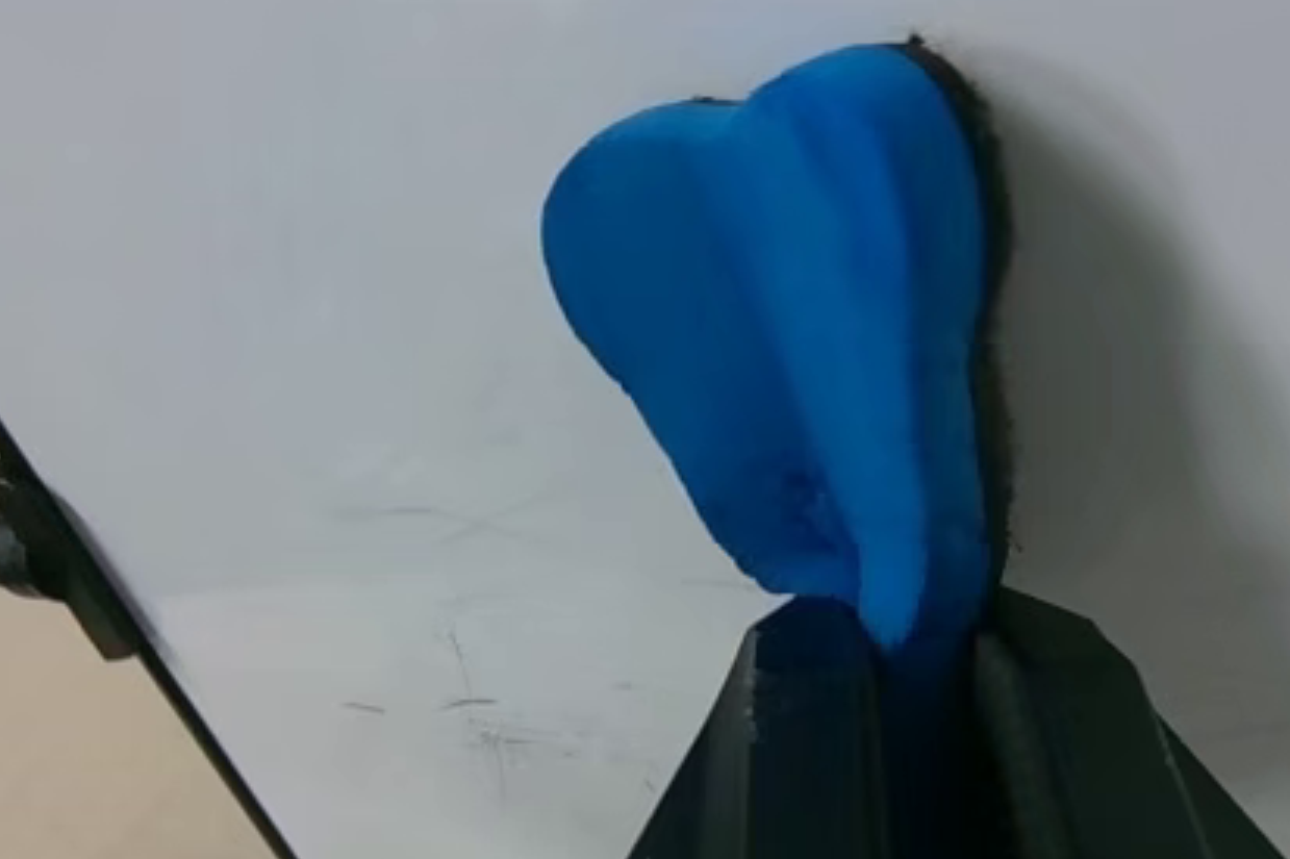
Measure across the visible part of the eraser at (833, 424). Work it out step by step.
Actual size ≈ 5.4 cm
Edges: (734, 102), (961, 836)
Size in the image = sqrt((961 - 734)^2 + (836 - 102)^2) = 768 px
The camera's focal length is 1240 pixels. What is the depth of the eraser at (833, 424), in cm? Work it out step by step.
Distance = focal length * actual size / size in the image = 1240 * 5.4 / 768 = 8.7 cm
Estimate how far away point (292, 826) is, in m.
0.20
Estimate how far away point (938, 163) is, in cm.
8.2
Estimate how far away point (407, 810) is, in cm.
18.0
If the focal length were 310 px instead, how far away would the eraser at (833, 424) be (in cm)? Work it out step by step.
Distance = focal length * actual size / size in the image = 310 * 5.4 / 768 = 2.2 cm
